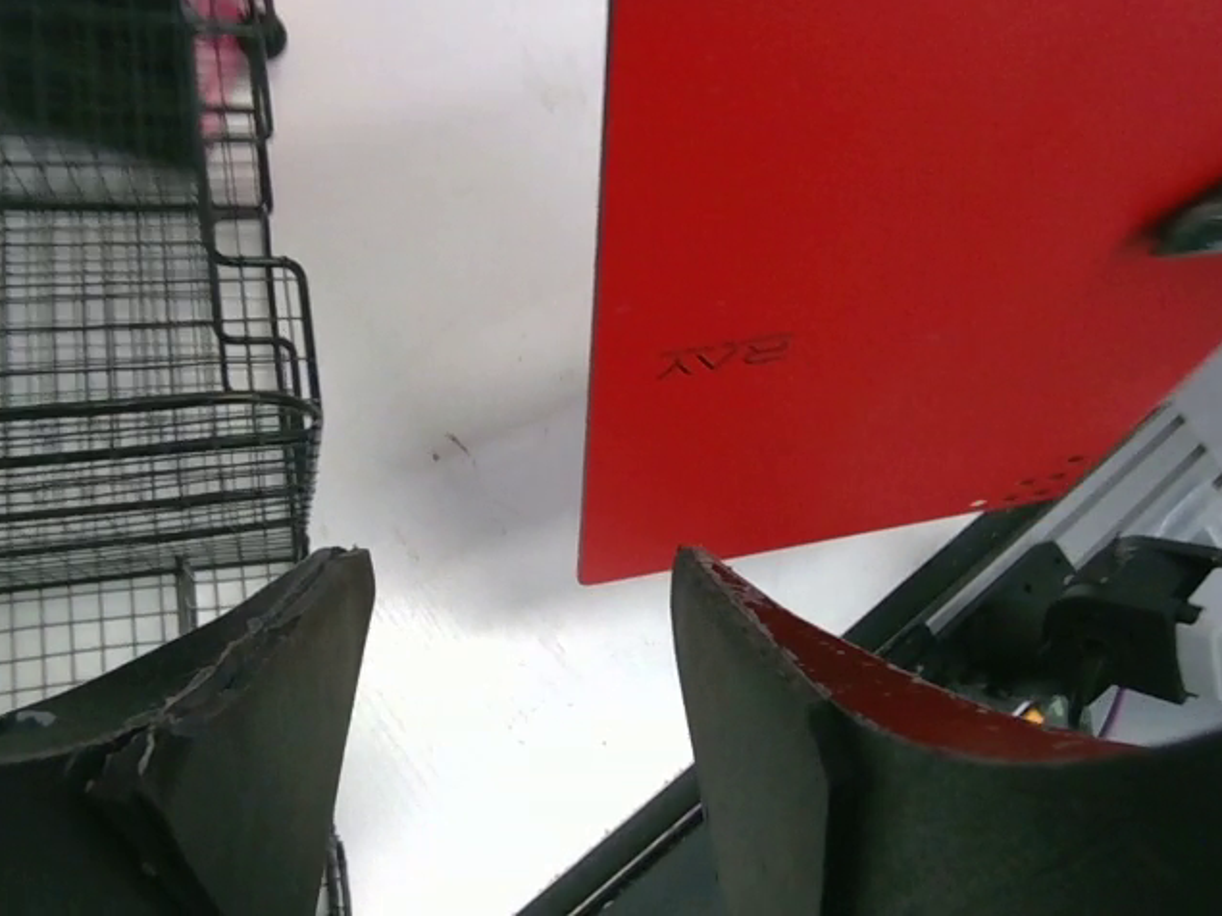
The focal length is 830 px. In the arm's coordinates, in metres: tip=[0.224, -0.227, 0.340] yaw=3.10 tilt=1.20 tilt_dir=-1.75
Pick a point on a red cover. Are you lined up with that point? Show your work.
Red cover: pixel (895, 320)
Where the gripper would land if lowered straight down: (343, 686)
Gap right in the image ≈ 0.123 m
Gap up in the image ≈ 0.092 m
Image right, in the arm's axes = (cos(yaw), sin(yaw)) = (cos(3.10), sin(3.10)) = (-0.999, 0.042)
Image up, in the arm's axes = (-sin(yaw), cos(yaw)) = (-0.042, -0.999)
Move = gap right × image right + gap up × image up = 0.123 × (-0.999, 0.042) + 0.092 × (-0.042, -0.999) = (-0.127, -0.087) m
New position = tip + move = (0.224, -0.227) + (-0.127, -0.087) = (0.097, -0.314) m
Distance to move = √((-0.127)² + (-0.087)²) = 0.154 m
Lined up (within 0.02 m)? 0.154 ≥ 0.02, so no
